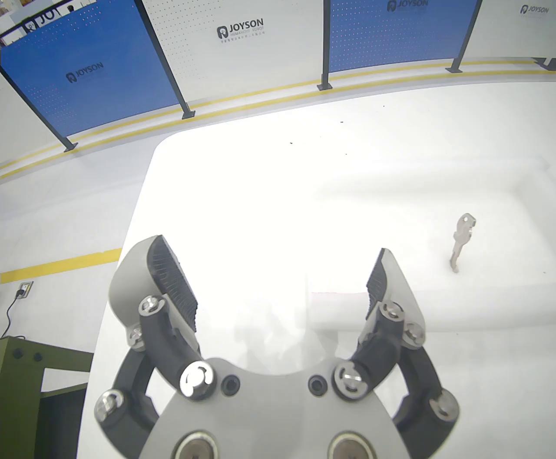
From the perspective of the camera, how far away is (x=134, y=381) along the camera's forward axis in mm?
69

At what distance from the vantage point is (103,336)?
18.7 cm

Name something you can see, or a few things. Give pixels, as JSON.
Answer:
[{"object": "key", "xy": [460, 242]}]

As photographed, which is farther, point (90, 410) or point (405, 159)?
point (405, 159)

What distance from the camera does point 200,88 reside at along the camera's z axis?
2014mm

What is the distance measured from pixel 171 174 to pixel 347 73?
255.6cm

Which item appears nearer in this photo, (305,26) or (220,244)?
(220,244)

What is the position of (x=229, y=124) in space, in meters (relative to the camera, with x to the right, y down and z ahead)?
(-0.086, -0.216, 0.385)

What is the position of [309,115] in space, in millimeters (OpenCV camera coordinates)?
(62, -221, 366)

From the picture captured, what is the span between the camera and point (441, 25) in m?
1.680

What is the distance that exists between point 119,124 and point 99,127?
0.810 feet

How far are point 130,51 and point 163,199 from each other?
2.263 m

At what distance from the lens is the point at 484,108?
1.055 ft

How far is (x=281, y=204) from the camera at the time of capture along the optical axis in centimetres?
25.3

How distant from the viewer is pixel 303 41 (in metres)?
1.782

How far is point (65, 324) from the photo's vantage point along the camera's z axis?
41.68 inches

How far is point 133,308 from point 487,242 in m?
0.286

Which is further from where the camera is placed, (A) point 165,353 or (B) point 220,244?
(B) point 220,244
